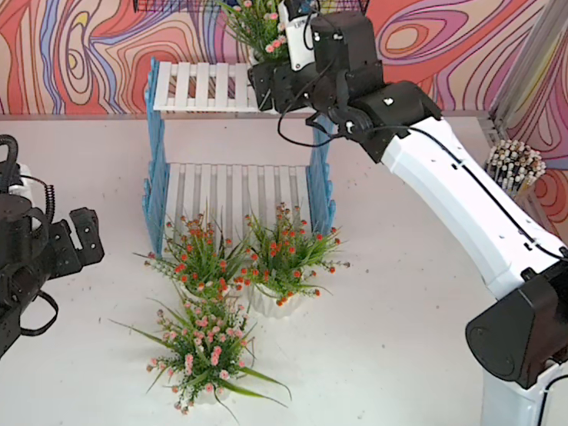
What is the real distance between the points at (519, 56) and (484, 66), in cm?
6.6
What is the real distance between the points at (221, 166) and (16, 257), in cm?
62.2
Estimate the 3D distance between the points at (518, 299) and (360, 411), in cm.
44.4
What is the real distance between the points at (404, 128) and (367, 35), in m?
0.112
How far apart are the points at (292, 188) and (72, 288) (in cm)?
44.5
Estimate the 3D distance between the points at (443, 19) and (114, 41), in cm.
64.4
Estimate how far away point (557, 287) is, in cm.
53.9
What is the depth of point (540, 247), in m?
0.499
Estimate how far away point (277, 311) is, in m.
0.910
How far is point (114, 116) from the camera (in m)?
1.260
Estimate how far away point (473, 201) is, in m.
0.529
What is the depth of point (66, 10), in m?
1.067
